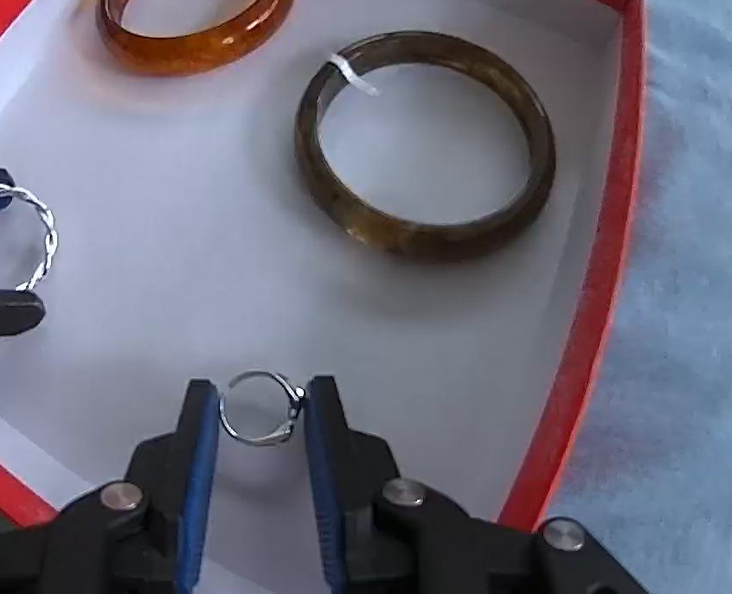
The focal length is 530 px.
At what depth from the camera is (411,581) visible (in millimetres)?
68

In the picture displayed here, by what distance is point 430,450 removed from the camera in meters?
0.119

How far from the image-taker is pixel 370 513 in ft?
0.256

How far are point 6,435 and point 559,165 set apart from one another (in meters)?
0.170

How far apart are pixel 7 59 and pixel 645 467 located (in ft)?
0.780

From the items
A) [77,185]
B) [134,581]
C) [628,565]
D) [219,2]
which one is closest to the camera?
[134,581]

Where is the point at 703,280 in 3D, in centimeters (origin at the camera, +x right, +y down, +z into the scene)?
(10.2, -0.3, 13.5)

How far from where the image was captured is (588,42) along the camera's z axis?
0.154 metres

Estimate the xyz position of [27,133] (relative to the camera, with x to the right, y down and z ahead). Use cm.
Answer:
(-11.1, -5.4, 14.4)

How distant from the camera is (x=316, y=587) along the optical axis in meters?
0.107

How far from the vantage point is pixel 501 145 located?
0.149 meters

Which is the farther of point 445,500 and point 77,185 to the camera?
point 77,185

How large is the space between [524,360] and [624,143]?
0.195 ft

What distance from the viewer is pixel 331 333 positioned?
0.421 ft

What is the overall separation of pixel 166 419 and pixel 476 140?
11.4 centimetres

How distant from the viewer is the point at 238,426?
12.0cm

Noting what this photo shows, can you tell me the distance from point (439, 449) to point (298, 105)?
0.105 m

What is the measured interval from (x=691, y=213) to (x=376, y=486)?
0.425ft

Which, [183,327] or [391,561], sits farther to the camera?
[183,327]

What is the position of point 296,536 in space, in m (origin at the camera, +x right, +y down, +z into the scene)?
(-0.014, 0.054, 0.111)

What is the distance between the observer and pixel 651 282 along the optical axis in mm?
134

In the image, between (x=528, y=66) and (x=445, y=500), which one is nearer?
(x=445, y=500)

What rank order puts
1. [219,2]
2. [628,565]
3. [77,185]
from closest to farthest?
[628,565] < [77,185] < [219,2]
